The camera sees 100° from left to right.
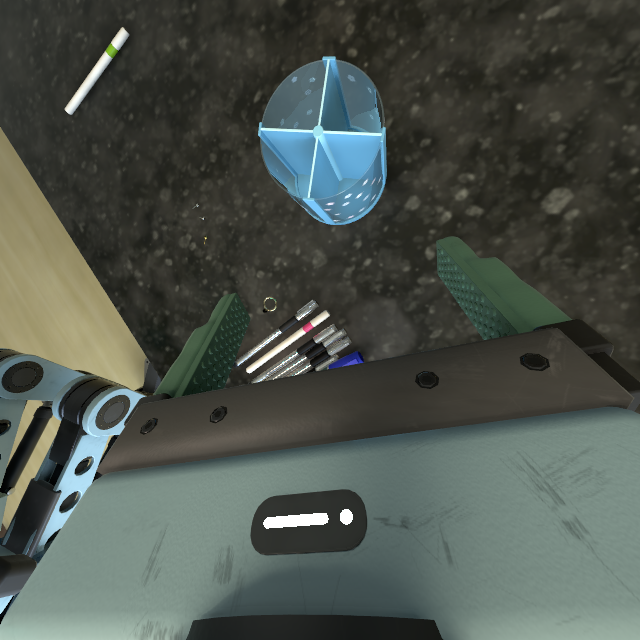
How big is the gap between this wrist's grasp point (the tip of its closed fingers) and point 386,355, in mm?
196

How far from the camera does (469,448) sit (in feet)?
0.145

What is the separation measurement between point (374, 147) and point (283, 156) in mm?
98

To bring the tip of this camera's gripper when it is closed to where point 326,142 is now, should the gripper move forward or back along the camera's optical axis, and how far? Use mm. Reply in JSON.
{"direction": "forward", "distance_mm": 75}

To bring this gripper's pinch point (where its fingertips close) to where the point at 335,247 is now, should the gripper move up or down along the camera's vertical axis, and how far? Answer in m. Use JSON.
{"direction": "up", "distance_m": 0.066}

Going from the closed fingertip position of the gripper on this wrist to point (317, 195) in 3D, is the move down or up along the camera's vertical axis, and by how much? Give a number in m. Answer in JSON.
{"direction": "up", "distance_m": 0.091}

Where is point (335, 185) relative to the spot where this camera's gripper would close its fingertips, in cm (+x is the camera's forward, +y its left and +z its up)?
(14.3, -0.9, 12.6)

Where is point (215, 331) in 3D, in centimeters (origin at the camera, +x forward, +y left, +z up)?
(12.7, 5.0, -0.5)

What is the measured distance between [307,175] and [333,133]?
108 mm

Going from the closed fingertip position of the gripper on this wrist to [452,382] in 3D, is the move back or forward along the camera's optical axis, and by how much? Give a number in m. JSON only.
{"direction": "back", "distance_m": 0.096}

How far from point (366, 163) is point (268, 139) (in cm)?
9.3

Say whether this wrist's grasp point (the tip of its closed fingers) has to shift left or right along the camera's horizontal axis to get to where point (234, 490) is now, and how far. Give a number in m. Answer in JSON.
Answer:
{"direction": "left", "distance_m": 0.024}

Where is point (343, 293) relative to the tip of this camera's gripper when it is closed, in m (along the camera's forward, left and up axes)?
(0.174, -0.021, 0.011)

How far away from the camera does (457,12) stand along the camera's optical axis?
0.261m

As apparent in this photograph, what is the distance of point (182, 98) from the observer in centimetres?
34.2

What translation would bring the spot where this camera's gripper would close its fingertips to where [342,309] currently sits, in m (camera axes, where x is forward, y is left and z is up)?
(0.176, -0.020, -0.008)

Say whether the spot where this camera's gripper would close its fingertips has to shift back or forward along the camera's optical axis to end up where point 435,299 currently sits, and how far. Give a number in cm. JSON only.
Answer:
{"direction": "forward", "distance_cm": 14.9}

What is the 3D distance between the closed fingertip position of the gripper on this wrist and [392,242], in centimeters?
18.2

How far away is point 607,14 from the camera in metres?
0.235

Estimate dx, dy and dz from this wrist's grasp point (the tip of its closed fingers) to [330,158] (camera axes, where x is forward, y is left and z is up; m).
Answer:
(0.100, -0.002, 0.130)
